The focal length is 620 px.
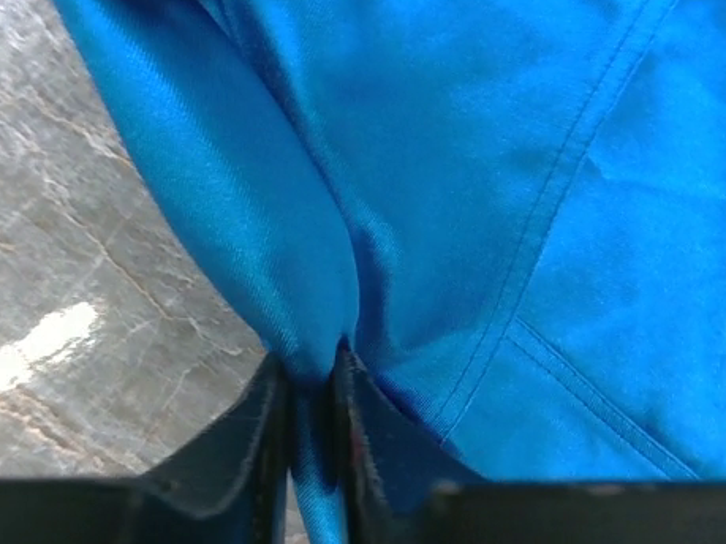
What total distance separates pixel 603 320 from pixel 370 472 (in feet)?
0.400

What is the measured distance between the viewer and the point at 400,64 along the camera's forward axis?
0.474ft

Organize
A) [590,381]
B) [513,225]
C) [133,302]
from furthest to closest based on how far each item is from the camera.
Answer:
1. [590,381]
2. [513,225]
3. [133,302]

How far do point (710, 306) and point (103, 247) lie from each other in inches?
6.76

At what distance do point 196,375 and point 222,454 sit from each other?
0.227ft

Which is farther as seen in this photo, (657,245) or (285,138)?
(657,245)

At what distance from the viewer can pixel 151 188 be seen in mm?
122

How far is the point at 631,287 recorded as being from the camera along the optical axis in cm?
18.0

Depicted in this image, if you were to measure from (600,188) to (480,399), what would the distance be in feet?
0.214

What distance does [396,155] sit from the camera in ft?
0.494

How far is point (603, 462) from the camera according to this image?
19.1 cm

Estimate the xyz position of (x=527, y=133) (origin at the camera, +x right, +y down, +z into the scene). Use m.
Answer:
(0.041, -0.035, 0.158)

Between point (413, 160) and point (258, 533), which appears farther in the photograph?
point (413, 160)

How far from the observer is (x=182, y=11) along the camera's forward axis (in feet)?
0.396

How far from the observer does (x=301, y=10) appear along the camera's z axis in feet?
0.436

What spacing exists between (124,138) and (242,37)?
3.5 cm

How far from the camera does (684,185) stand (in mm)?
176

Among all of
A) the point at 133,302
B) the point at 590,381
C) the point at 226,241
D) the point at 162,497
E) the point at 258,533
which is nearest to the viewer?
the point at 162,497

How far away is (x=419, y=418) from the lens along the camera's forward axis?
0.551 ft

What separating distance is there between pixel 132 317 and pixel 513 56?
4.33 inches

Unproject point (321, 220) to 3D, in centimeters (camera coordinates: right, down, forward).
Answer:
(-0.9, -1.1, 13.7)

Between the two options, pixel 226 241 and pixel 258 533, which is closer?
pixel 258 533

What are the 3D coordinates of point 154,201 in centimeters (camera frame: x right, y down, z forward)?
(-4.7, -1.6, 13.6)
